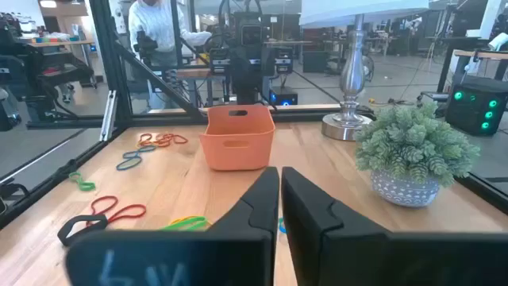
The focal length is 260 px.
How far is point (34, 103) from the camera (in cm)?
74.2
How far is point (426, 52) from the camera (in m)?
4.185
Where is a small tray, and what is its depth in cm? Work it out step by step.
Location: (237, 139)
Endpoints: (200, 137), (273, 137)
Span in the image = 273 − 200 = 73 px
Real span ≈ 13.0 cm
Distance from the camera = focal length × real span / span in the image = 260 × 13.0 / 73 = 46.3 cm
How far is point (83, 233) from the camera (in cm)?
33.5
